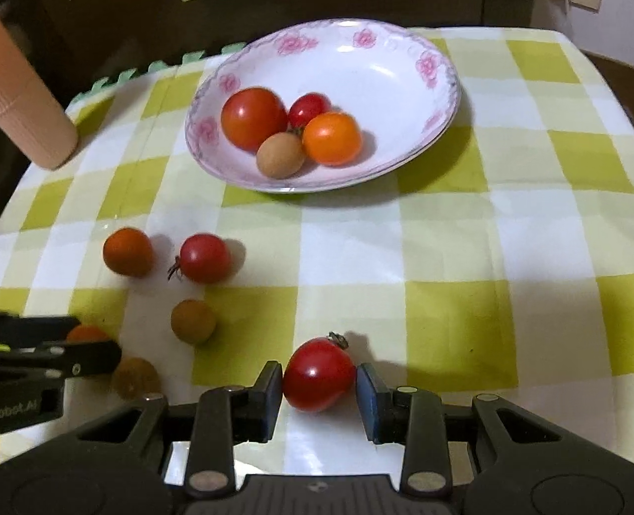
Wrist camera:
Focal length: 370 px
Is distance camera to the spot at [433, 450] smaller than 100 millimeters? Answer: Yes
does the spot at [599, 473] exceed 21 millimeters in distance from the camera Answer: Yes
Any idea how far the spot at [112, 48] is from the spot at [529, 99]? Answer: Around 425 millimeters
